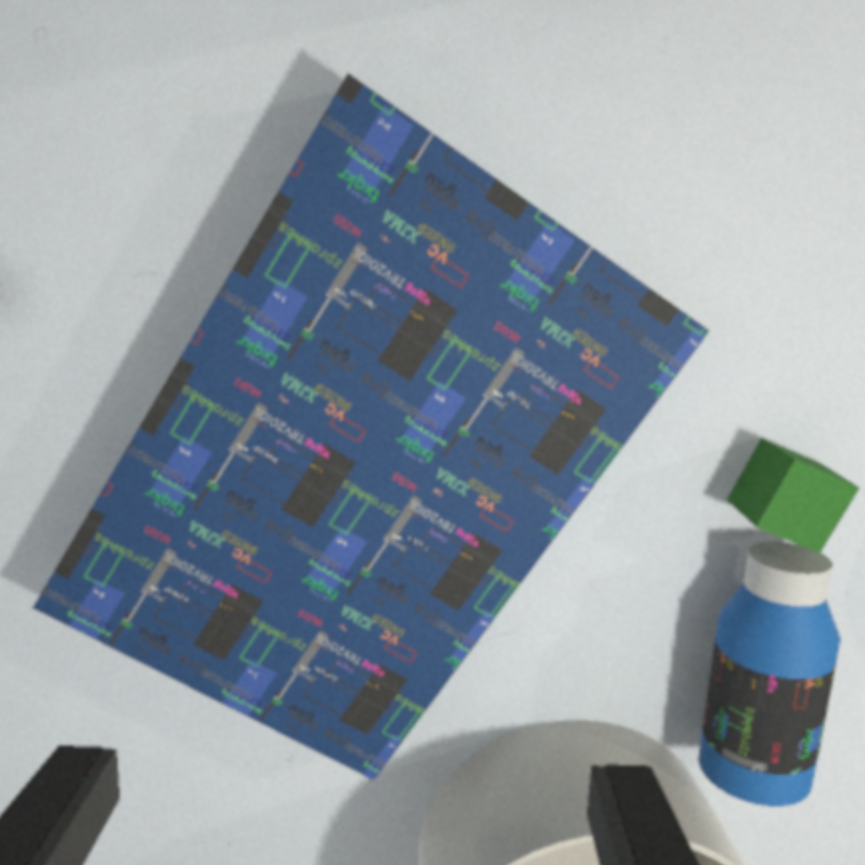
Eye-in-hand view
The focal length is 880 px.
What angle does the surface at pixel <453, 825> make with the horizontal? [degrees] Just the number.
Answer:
88
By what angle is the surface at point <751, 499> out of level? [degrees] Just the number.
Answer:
90
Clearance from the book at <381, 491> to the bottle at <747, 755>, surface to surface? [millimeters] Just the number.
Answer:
70
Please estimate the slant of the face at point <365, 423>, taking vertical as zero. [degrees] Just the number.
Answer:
90
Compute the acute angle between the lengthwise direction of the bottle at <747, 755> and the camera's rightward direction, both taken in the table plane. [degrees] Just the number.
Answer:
88
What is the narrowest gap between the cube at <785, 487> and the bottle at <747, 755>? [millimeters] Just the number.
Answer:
4
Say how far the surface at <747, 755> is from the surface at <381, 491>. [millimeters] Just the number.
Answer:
177
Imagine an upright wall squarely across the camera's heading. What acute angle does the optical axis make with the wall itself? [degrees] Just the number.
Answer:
17
